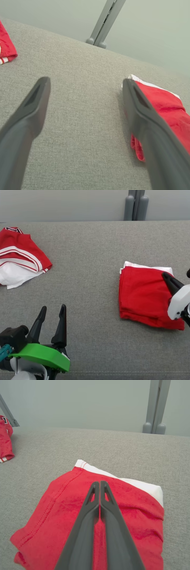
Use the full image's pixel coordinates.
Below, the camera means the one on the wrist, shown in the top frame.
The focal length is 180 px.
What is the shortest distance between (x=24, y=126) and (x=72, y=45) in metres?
0.410

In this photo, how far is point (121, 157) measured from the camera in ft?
0.920

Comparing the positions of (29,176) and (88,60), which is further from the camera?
(88,60)

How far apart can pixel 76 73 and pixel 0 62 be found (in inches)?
5.71

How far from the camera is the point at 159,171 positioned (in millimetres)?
69

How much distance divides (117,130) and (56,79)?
0.136 m

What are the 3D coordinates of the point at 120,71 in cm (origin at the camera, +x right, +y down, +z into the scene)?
(6.3, -6.0, 45.4)

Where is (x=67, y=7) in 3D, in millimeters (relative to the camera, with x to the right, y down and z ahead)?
(-120, -378, 744)

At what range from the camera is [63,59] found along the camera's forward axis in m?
0.381

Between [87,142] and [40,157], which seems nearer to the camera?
[40,157]

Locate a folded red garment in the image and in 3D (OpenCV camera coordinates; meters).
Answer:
(177, 121), at (0.147, 0.047, 0.344)

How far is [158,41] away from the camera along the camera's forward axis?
3.017 ft

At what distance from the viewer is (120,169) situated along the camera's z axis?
0.881ft

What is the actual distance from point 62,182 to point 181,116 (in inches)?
9.52

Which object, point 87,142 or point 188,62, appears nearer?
point 87,142

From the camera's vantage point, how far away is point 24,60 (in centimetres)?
32.3

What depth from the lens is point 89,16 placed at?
2.582ft

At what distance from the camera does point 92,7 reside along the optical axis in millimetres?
760
